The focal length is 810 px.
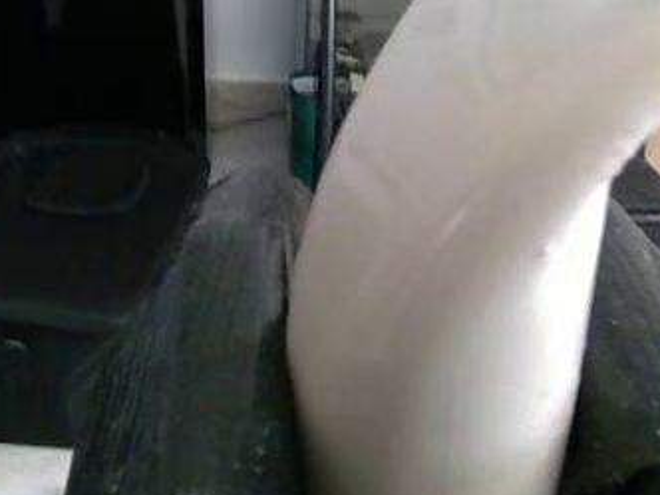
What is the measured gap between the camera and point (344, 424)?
0.197 feet

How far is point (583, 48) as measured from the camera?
0.064 m

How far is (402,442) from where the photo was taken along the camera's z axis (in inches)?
2.31

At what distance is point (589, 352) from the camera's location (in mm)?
64

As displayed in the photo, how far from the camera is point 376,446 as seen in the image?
60mm

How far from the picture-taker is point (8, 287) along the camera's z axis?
0.891m

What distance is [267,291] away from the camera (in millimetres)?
65

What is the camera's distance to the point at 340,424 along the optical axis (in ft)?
0.198
